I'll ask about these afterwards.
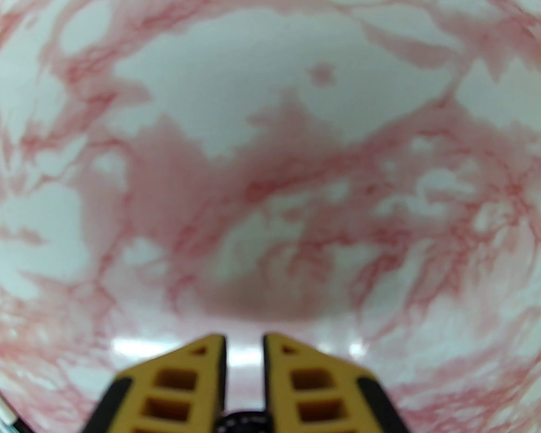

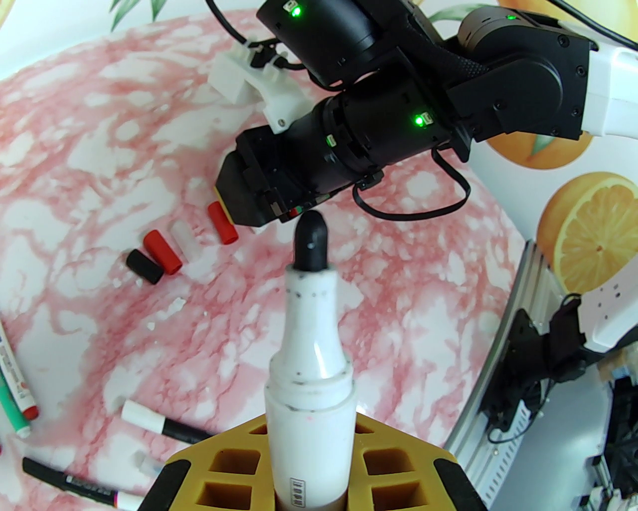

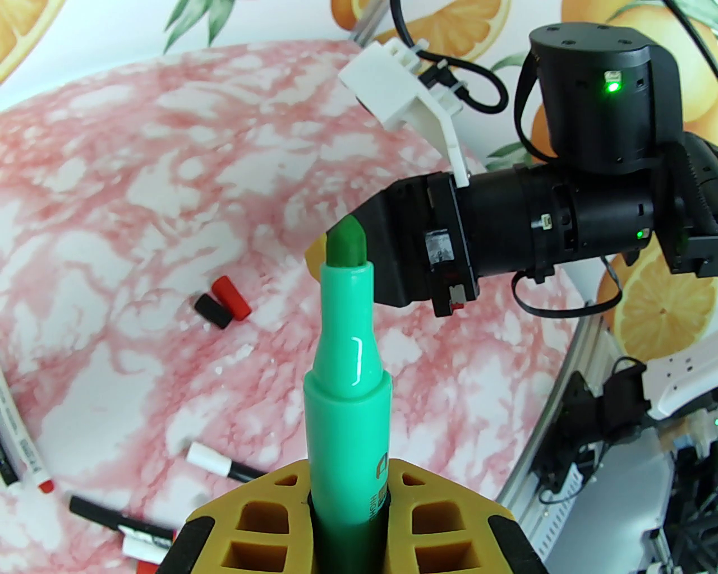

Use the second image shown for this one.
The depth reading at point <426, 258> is 396mm.
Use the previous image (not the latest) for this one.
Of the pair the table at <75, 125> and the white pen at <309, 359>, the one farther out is the table.
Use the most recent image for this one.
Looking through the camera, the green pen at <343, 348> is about 53mm away.
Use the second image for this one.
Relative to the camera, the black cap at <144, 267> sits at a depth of 240mm.
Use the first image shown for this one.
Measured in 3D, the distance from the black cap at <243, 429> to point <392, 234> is 84mm.
